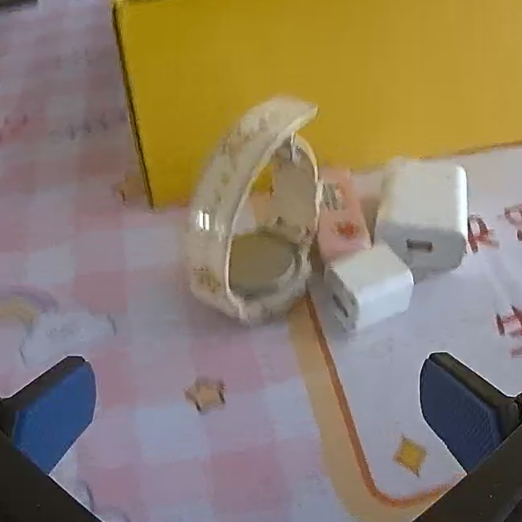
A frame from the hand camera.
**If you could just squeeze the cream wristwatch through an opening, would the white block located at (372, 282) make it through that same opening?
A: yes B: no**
A: yes

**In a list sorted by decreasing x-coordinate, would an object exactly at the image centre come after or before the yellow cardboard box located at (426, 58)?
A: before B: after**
B: after

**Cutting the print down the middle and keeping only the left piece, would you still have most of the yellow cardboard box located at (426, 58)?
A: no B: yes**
A: no

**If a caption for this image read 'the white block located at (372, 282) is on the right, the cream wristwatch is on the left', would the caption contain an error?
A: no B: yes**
A: no

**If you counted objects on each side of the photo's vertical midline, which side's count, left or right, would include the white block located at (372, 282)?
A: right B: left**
A: right

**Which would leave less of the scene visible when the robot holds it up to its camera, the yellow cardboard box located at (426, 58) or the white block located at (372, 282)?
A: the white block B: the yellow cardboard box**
B: the yellow cardboard box

